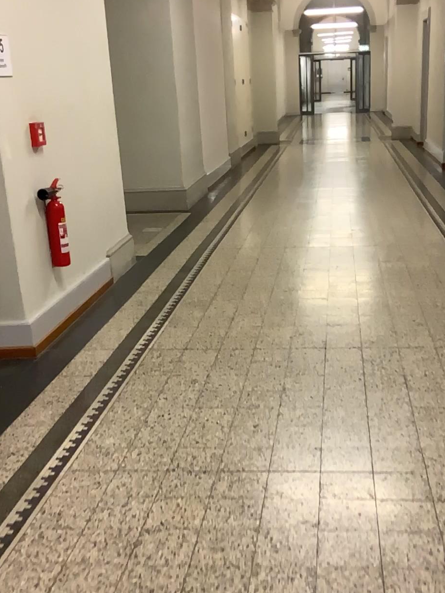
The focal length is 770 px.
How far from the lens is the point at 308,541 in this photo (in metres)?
2.50

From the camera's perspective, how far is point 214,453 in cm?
315

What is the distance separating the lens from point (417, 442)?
311 cm

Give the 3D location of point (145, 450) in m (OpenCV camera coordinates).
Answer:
(-0.32, 0.64, 3.21)

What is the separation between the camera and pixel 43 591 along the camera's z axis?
234cm

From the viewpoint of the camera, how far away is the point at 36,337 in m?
4.55

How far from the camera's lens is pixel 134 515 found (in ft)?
8.96

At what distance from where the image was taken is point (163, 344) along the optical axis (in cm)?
446

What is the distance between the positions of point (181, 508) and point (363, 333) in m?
2.01

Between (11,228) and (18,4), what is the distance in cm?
133

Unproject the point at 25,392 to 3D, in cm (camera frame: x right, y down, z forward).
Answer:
(-98, 48, 391)

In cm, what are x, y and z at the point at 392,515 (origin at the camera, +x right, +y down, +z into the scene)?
(58, 75, 261)

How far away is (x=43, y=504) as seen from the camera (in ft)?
9.29

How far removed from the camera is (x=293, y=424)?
3364mm
